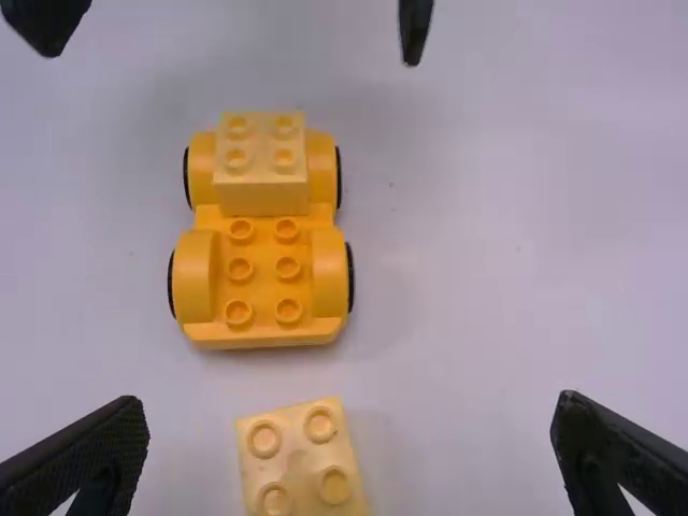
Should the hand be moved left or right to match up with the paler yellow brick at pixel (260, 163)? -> left
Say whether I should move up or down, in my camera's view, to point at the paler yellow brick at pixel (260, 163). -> up
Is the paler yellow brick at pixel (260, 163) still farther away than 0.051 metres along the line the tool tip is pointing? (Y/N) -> Y
